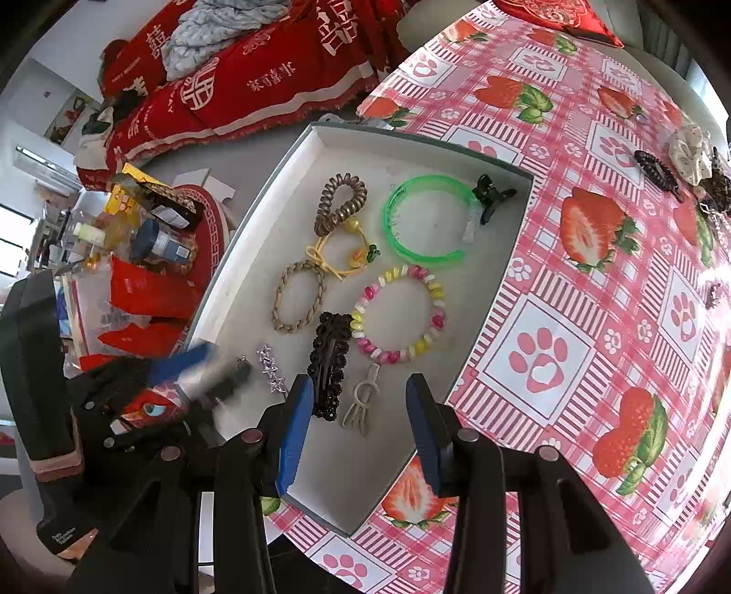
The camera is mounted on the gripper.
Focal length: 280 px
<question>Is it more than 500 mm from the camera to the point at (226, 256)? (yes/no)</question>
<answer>No</answer>
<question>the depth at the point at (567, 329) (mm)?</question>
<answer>162 mm</answer>
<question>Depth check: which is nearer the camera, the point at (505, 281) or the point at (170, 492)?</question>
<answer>The point at (170, 492)</answer>
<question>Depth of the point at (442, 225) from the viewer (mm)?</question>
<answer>201 mm</answer>
